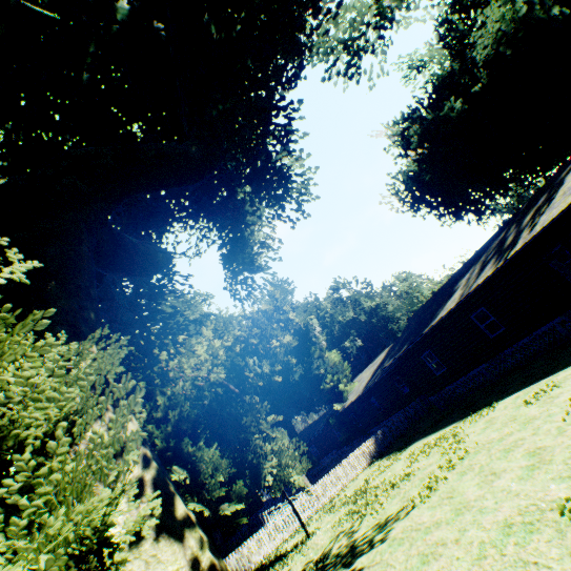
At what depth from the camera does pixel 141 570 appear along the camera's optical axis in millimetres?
4961

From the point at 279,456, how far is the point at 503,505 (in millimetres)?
12147

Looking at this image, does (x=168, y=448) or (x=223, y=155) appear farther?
(x=168, y=448)

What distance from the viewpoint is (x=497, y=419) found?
12.3 metres

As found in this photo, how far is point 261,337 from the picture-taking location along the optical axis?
43.6 meters

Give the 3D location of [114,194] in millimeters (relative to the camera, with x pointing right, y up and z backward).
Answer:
(-5839, 3109, -11457)

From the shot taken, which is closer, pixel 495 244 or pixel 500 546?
pixel 500 546

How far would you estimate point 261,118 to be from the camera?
1747 centimetres

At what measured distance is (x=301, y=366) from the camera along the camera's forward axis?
3725cm

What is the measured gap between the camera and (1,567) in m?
2.20

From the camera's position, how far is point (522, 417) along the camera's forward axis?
10.6 m

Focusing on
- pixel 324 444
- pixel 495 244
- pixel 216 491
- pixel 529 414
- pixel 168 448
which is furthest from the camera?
pixel 324 444

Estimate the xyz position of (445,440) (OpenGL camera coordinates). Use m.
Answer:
(7.12, -6.90, -14.98)

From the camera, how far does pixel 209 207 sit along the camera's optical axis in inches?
976

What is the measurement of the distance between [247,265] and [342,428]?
28255mm

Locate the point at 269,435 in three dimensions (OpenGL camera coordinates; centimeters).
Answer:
(-85, -800, -1783)

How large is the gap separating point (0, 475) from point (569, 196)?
19.0 m

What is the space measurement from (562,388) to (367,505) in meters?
8.53

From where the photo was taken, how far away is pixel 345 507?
648 inches

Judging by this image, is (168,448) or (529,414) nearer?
(529,414)

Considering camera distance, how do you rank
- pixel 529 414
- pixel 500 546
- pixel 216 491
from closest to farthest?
pixel 500 546
pixel 529 414
pixel 216 491

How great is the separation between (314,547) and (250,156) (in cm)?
2041

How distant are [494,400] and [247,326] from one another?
3205cm
